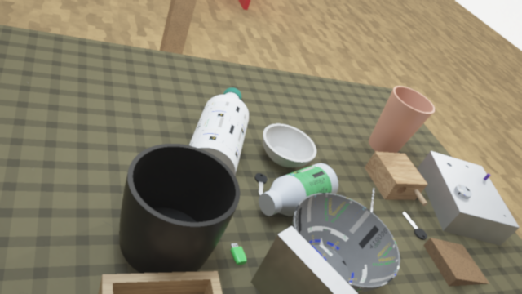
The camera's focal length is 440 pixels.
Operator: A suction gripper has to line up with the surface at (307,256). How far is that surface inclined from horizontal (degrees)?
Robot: 0 degrees
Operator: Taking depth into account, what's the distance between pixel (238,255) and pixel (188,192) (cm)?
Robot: 9.3 centimeters
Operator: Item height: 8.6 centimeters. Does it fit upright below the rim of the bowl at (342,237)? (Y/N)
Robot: N
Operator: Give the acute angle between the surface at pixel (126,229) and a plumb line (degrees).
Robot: 4 degrees
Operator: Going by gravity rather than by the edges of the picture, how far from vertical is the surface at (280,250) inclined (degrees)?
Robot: 0 degrees
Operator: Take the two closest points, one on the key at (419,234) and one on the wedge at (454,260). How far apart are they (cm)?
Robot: 0.9 centimeters
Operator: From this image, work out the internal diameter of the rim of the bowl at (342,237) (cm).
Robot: 13.1 centimeters
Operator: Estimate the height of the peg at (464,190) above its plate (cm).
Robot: 0.7 centimeters
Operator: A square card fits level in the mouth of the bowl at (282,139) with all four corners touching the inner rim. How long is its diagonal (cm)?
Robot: 7.9 centimeters
